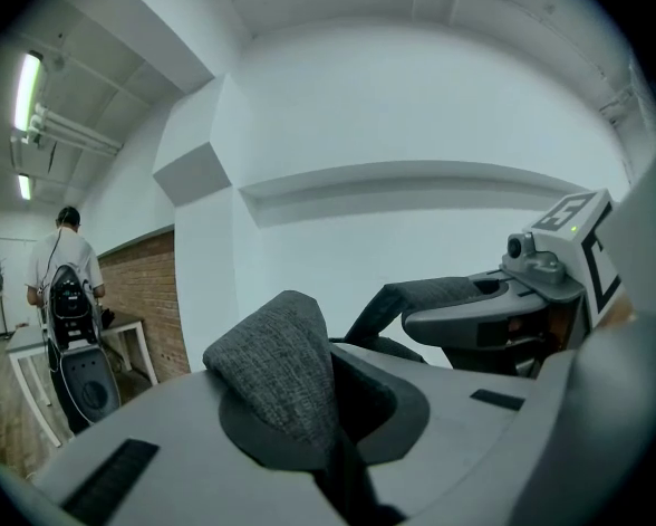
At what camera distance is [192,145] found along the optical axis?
495 mm

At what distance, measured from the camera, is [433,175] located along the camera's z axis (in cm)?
66.4

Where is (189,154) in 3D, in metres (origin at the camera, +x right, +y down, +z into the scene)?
(-0.573, -0.455, 0.505)

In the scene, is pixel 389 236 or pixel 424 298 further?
pixel 389 236

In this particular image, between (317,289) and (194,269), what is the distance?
606 millimetres

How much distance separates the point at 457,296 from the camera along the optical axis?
0.129 m

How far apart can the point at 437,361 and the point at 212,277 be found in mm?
1118

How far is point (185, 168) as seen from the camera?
548 mm

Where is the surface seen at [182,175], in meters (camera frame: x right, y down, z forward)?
(-0.665, -0.404, 0.573)

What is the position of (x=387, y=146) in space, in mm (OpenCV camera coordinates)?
(238, -453, 571)

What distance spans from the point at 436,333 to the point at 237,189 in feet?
2.708

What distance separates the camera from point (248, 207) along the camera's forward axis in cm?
74.5

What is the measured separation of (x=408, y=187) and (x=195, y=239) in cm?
102.9

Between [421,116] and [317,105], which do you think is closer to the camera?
[421,116]

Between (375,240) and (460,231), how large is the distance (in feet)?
1.335

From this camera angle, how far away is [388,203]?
71.7cm

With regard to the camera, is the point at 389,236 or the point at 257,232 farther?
the point at 257,232

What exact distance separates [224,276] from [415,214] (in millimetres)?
874

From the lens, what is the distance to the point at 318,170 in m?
0.611

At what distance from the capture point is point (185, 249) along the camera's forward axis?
0.693 meters

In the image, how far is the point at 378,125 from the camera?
0.577 meters
